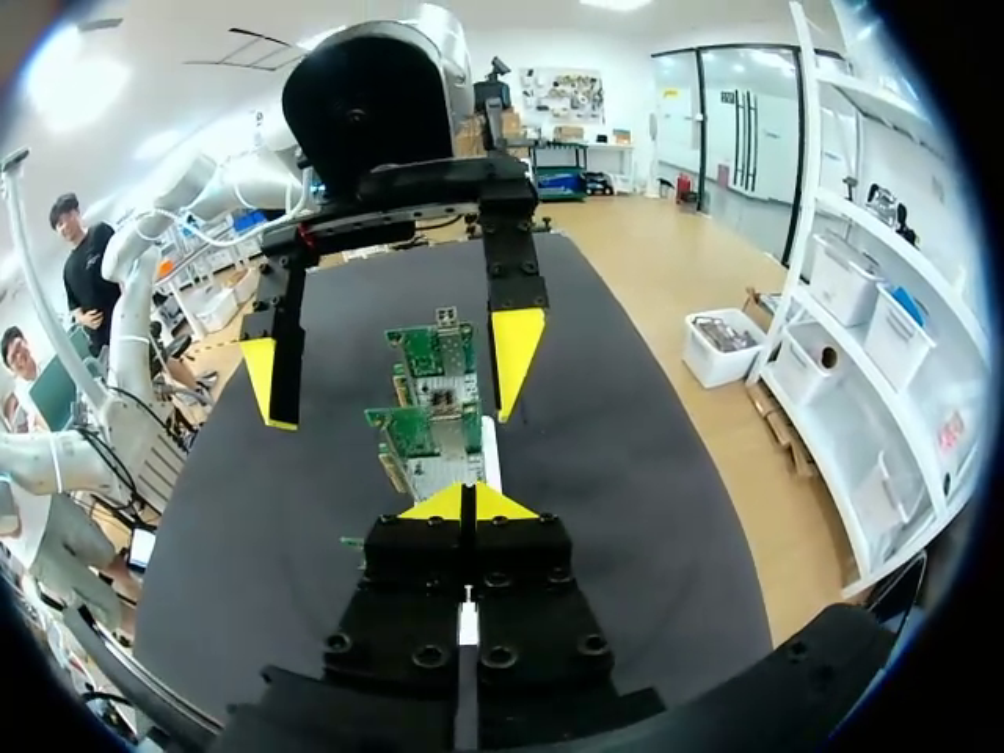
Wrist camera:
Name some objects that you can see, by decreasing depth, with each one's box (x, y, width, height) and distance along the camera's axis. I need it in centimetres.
- cardboard box: [554, 126, 31, 15], 320.1 cm
- white plastic bin: [196, 287, 42, 46], 234.6 cm
- white plastic bin: [682, 309, 84, 80], 117.4 cm
- green circuit board: [386, 323, 91, 55], 24.2 cm
- green circuit board: [366, 403, 116, 57], 19.1 cm

